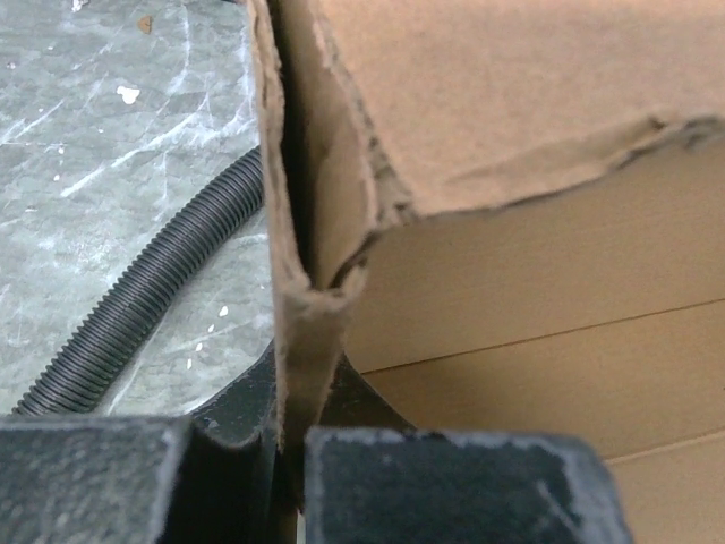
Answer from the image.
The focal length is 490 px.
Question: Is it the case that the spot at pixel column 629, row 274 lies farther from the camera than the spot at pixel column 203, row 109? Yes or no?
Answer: no

